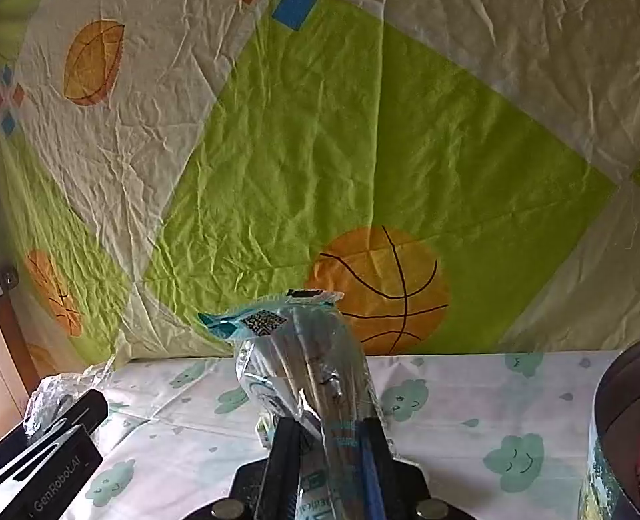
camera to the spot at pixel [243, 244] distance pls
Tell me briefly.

About 17.2in.

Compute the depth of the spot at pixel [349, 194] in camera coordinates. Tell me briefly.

Roughly 14.8in from the viewpoint.

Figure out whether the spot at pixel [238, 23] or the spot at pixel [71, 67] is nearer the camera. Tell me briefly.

Looks like the spot at pixel [238, 23].

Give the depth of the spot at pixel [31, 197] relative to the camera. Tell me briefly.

Approximately 22.4in.

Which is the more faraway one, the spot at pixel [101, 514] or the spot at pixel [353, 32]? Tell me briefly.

The spot at pixel [353, 32] is farther.

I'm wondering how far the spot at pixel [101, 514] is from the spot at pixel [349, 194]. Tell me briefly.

The distance is about 14.3in.

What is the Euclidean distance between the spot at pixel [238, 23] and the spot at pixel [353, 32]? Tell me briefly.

Close to 4.8in.

